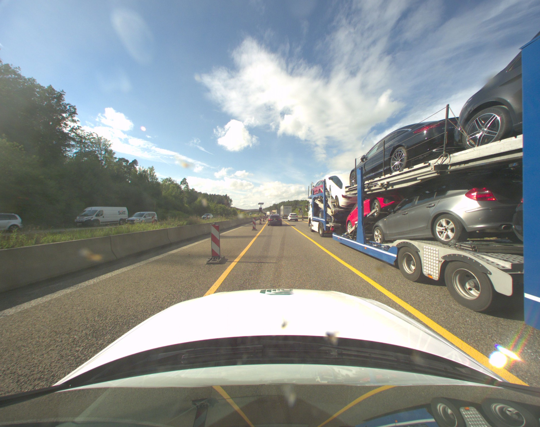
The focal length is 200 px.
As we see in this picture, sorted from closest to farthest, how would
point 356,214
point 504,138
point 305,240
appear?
point 504,138, point 356,214, point 305,240

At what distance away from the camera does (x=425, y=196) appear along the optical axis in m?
4.91

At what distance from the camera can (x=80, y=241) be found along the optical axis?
5.83 metres

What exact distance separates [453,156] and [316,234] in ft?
38.0

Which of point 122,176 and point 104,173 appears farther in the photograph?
point 122,176

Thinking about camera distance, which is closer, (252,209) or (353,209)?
(353,209)

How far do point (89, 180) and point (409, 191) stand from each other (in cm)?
3872

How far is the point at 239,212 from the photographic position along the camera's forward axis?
39.0 meters

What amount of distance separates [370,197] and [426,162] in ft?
10.6

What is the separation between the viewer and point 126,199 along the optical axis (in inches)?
1478

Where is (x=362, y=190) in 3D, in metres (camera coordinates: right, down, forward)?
(3.06, -0.75, 7.00)

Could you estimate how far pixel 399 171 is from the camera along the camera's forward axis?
5.13 m

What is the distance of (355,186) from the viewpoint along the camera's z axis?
8111 mm

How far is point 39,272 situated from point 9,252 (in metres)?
0.69

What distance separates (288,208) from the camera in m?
59.2

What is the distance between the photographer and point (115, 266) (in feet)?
19.2

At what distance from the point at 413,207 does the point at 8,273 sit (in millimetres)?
9909

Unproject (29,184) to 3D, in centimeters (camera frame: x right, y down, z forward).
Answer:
(-2616, -297, 2164)

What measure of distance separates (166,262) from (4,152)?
30422 mm

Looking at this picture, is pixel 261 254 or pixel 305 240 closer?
pixel 261 254

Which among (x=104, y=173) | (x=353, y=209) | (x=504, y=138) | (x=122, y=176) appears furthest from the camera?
(x=122, y=176)

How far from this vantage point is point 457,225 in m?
3.80

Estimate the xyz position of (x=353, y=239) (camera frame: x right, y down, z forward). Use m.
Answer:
(3.12, 1.05, 7.92)
